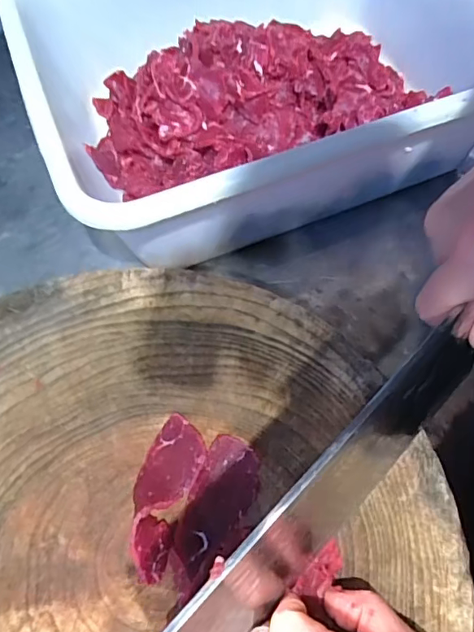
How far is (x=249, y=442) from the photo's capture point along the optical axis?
0.311 m

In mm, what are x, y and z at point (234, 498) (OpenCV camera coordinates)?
(-1, 109, 293)

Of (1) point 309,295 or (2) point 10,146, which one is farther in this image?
(2) point 10,146

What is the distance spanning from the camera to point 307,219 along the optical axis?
19.57 inches

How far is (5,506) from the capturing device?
306 millimetres

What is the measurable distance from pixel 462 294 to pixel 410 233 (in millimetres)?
331

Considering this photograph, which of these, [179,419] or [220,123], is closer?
[179,419]

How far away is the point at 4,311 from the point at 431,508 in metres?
0.317

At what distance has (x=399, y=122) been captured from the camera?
0.392m

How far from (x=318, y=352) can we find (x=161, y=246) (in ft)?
0.620

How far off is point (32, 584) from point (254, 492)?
0.428 feet

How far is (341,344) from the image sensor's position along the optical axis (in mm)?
341

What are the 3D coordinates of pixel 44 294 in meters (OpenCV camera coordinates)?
(-0.140, -0.015, 0.380)

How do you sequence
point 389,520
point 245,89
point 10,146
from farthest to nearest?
point 10,146
point 245,89
point 389,520

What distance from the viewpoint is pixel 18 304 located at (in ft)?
1.237

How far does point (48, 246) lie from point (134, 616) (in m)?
0.380

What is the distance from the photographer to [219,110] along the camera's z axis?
48.3 centimetres

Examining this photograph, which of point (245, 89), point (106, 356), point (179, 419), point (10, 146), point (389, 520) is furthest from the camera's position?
point (10, 146)

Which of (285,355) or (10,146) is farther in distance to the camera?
(10,146)

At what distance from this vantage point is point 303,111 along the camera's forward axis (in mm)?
511

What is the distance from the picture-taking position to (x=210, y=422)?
321 millimetres

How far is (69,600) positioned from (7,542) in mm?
51

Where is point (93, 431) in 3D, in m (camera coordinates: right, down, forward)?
(-0.090, 0.074, 0.325)
